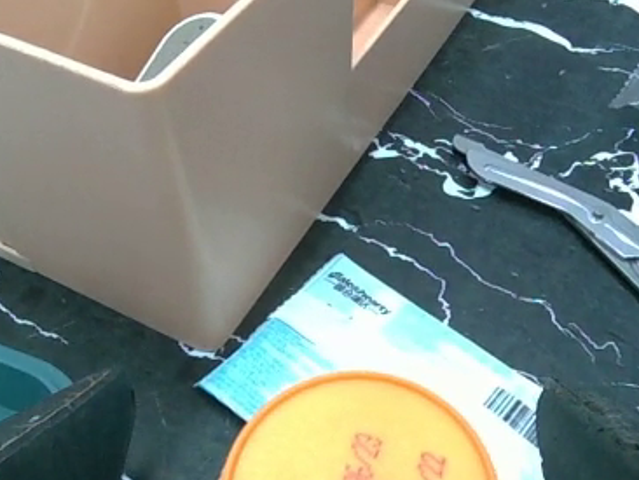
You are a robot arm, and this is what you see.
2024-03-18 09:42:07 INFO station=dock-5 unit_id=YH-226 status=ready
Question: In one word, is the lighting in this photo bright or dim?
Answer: Bright

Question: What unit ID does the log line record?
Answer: The unit ID recorded is YH-226.

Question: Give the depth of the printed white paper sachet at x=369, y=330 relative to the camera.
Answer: 18.9cm

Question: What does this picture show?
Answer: A beige box, a light blue and white printed packet, a round orange object with red markings and a grey tool sit on a black marble-patterned surface.

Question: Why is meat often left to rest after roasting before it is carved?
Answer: Resting helps the meat keep more of its juices when it is cut.

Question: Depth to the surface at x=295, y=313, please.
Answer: 19.3cm

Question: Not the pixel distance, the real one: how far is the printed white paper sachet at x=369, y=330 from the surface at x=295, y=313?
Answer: 2.1cm

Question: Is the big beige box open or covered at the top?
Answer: The beige box is open at the top.

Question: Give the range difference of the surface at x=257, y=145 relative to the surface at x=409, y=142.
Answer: -7.9cm

